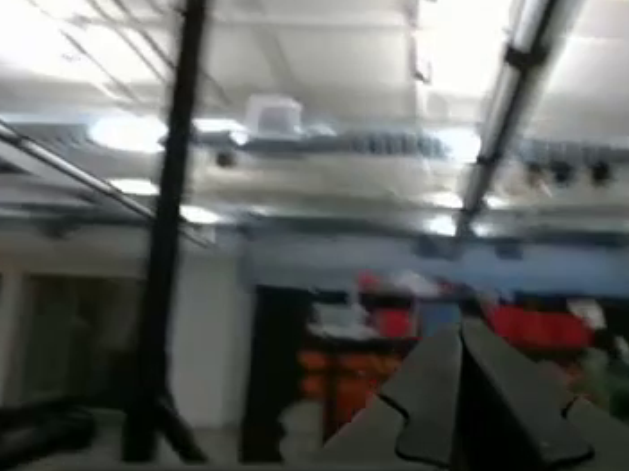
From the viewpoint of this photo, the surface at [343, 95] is 323cm away.
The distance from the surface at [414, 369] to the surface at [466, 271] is 456cm.
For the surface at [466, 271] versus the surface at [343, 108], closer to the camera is the surface at [343, 108].
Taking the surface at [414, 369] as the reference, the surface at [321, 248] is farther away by 464cm.
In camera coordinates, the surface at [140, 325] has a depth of 79cm.
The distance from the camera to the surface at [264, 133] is 341cm.
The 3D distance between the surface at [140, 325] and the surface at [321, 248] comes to 394cm.
